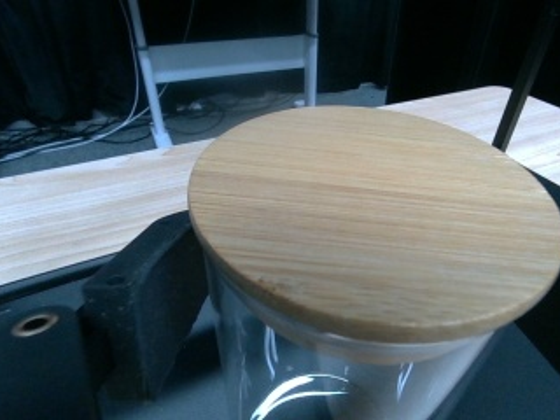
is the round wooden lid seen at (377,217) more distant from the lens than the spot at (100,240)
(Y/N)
N

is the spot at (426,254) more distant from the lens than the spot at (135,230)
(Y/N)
N

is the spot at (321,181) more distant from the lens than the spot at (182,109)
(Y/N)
N

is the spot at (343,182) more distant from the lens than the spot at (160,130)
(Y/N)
N

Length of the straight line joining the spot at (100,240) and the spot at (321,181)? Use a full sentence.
The spot at (321,181) lies at a distance from the spot at (100,240) of about 23.9 cm.

